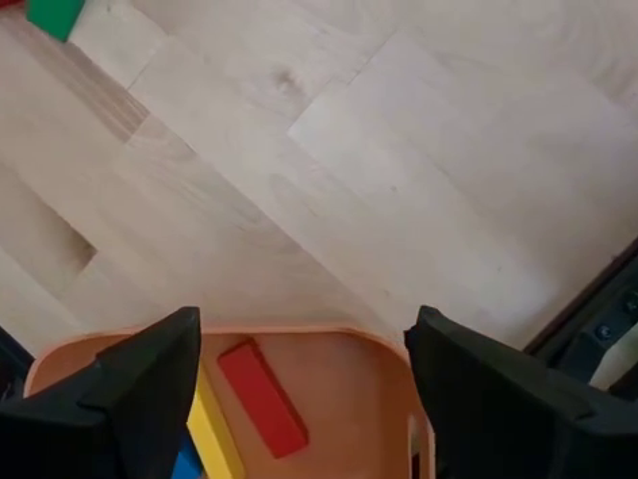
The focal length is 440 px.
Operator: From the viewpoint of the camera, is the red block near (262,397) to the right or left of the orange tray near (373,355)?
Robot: Left
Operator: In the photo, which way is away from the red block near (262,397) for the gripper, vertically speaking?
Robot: Up
